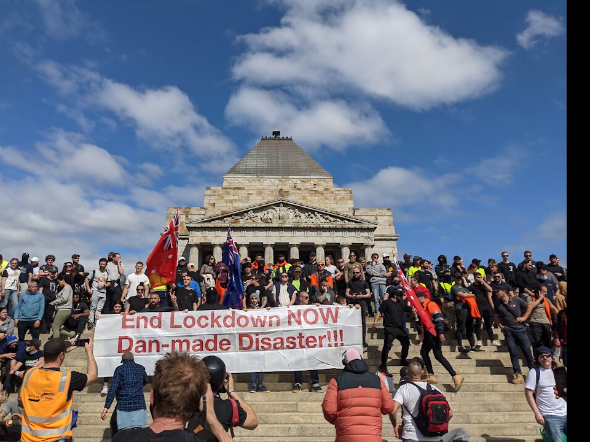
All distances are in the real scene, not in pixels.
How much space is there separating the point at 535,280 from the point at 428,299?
143 inches

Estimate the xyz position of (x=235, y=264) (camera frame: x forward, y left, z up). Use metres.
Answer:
(10.30, 1.26, -0.91)

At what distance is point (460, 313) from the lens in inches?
440

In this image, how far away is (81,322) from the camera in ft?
36.2

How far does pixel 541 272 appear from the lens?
11.9m

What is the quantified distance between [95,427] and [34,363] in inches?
61.2

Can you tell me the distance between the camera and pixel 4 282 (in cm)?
1234

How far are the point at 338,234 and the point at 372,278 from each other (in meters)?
25.1

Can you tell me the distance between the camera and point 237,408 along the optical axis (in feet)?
11.8

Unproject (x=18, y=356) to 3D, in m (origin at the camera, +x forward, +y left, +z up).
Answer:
(8.74, 5.05, -2.49)

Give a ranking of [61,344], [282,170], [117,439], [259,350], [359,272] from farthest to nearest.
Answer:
1. [282,170]
2. [359,272]
3. [259,350]
4. [61,344]
5. [117,439]

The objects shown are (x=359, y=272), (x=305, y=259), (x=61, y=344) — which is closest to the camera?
(x=61, y=344)

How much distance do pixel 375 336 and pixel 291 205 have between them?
1097 inches

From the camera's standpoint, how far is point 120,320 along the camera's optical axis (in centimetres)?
936

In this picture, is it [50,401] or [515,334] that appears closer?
[50,401]

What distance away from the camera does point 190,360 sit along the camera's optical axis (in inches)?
107

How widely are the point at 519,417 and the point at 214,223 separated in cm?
3097

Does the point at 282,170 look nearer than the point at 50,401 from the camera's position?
No

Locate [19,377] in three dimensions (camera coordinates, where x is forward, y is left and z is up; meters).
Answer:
(8.39, 4.83, -2.75)

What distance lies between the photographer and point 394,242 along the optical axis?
41.7 metres

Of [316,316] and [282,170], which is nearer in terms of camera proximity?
[316,316]

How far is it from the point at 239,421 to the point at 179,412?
1142 millimetres

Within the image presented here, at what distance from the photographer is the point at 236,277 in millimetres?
10141
